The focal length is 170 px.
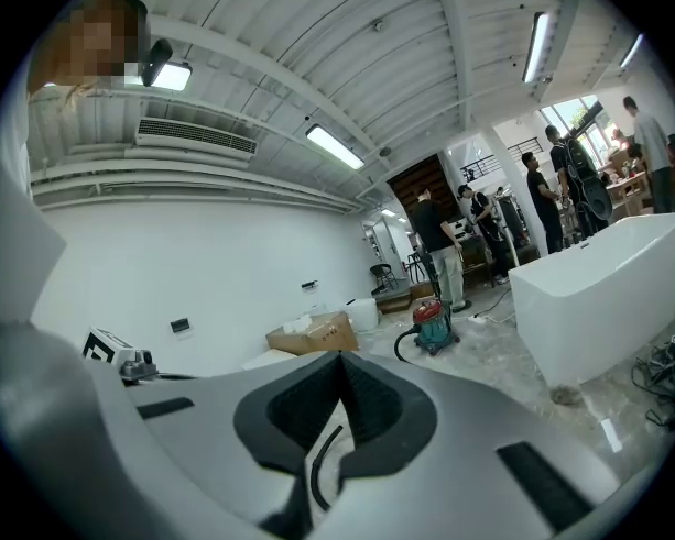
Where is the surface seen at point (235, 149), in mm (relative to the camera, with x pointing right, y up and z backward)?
(-1099, 1289, -1388)

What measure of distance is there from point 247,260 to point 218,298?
60.9cm

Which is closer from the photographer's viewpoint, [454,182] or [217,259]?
[217,259]

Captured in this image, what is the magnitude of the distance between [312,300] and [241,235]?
4.574 ft

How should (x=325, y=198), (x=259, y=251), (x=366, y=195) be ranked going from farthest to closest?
(x=366, y=195), (x=325, y=198), (x=259, y=251)

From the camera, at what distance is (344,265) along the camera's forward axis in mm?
3544

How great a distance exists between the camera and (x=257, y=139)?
160.1 centimetres

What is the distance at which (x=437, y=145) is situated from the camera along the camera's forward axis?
2.387 m

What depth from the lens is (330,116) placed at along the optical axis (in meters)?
1.473

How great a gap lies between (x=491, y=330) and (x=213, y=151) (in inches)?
130.98

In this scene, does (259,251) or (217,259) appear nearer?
(217,259)

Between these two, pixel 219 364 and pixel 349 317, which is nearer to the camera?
pixel 219 364

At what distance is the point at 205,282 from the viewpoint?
5.011ft

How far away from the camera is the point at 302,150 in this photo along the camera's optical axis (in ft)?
6.756

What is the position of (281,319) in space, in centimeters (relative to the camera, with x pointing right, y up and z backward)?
(-73.4, -64.9, -208.2)

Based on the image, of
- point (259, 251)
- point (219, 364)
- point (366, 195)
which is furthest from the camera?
point (366, 195)

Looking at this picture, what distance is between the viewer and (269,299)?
2052 millimetres

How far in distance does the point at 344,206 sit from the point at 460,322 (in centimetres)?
323.0

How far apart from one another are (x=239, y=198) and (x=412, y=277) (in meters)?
4.375

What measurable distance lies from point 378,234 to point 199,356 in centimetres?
508.5

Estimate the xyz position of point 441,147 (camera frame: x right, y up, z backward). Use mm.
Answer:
(1971, 2338, -2444)

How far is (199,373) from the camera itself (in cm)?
118.1

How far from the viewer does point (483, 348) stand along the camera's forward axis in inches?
41.37
